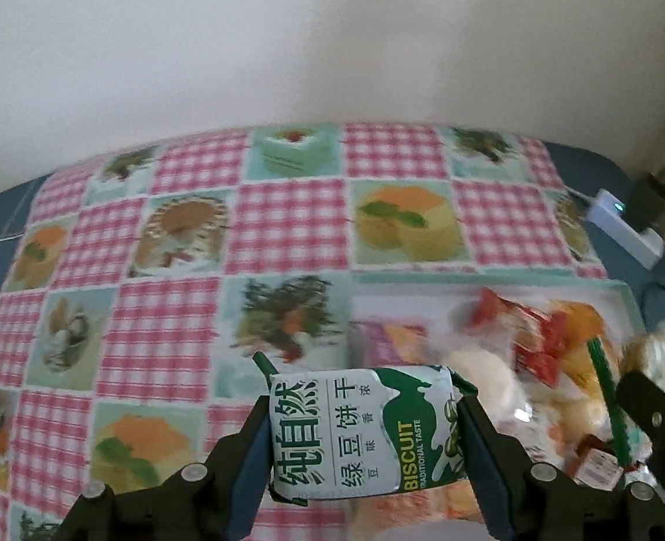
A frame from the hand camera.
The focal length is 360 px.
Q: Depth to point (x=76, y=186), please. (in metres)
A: 0.43
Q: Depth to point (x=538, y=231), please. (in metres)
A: 0.36
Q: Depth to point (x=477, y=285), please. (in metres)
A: 0.30
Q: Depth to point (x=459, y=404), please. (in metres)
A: 0.10
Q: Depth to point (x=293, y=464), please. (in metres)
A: 0.09
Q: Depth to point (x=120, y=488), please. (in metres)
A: 0.22
